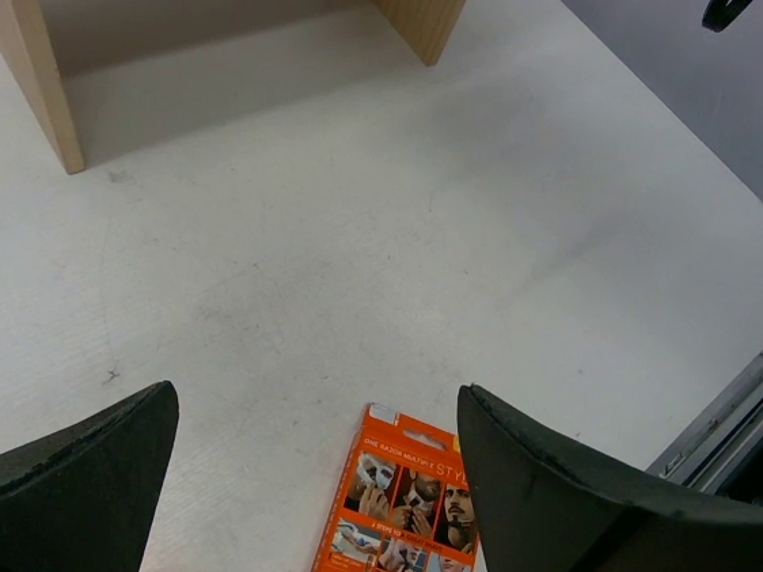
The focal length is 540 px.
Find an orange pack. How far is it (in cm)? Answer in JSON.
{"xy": [395, 560], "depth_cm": 33.9}
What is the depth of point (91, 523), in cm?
9.7
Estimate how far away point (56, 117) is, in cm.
37.3
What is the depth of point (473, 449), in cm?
13.5
